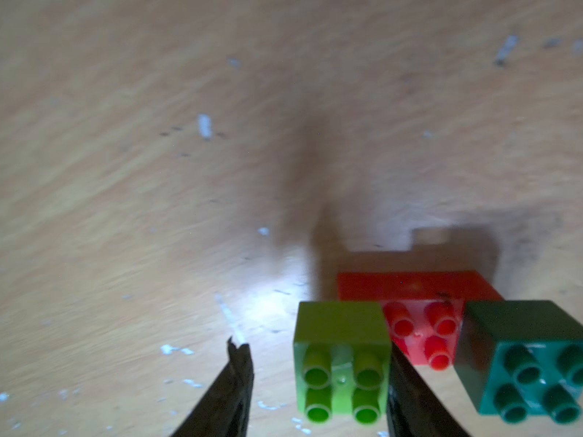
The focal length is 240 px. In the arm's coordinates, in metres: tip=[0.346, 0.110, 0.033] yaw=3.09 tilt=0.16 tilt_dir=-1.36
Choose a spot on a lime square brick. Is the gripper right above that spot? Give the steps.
Lime square brick: at (341, 345)
Where the gripper would land: (312, 356)
Error right in the image ~ 0.009 m
Error up in the image ~ 0.019 m
Image right, in the arm's axes = (cos(yaw), sin(yaw)) = (cos(3.09), sin(3.09)) = (-0.999, 0.052)
Image up, in the arm's axes = (-sin(yaw), cos(yaw)) = (-0.052, -0.999)
Move = error right * image right + error up * image up = 0.009 * (-0.999, 0.052) + 0.019 * (-0.052, -0.999) = (-0.010, -0.019) m
Target = tip + move = (0.346, 0.110) + (-0.010, -0.019) = (0.336, 0.091) m
Length of the move = sqrt((-0.010)**2 + (-0.019)**2) = 0.021 m
Lined up (within 0.02 m)? 0.021 >= 0.02, so no
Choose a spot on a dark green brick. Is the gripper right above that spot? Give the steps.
Dark green brick: at (526, 367)
Where the gripper would land: (312, 356)
Error right in the image ~ 0.067 m
Error up in the image ~ 0.011 m (measured in the arm's xy plane; from this camera angle, the point appears below the landing spot)
Image right, in the arm's axes = (cos(yaw), sin(yaw)) = (cos(3.09), sin(3.09)) = (-0.999, 0.052)
Image up, in the arm's axes = (-sin(yaw), cos(yaw)) = (-0.052, -0.999)
Move = error right * image right + error up * image up = 0.067 * (-0.999, 0.052) + 0.011 * (-0.052, -0.999) = (-0.068, -0.008) m
Target = tip + move = (0.346, 0.110) + (-0.068, -0.008) = (0.278, 0.102) m
Length of the move = sqrt((-0.068)**2 + (-0.008)**2) = 0.068 m
Lined up (within 0.02 m)? 0.068 >= 0.02, so no
